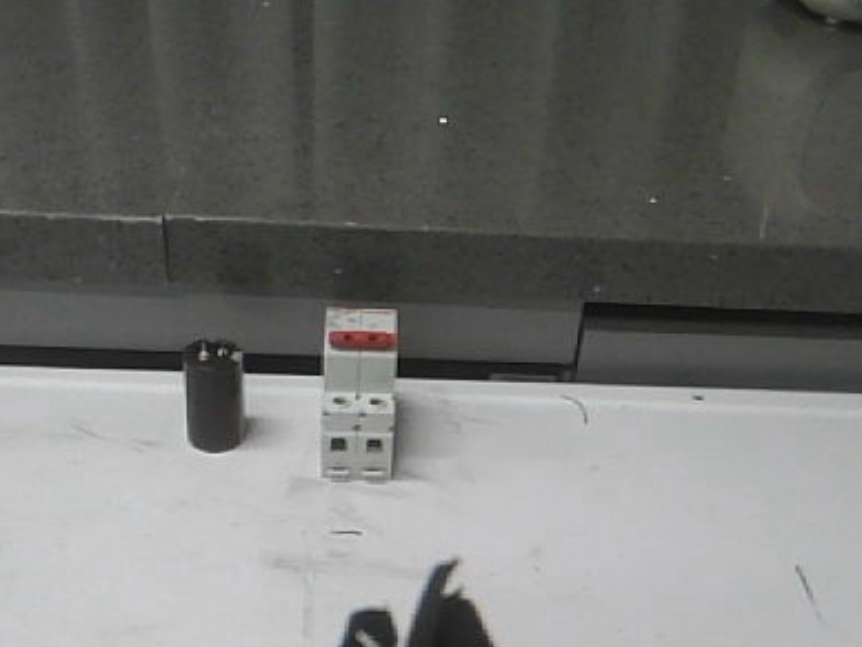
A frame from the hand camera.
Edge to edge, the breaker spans 3cm.
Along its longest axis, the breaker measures 8cm.
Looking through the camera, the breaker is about 52cm away.
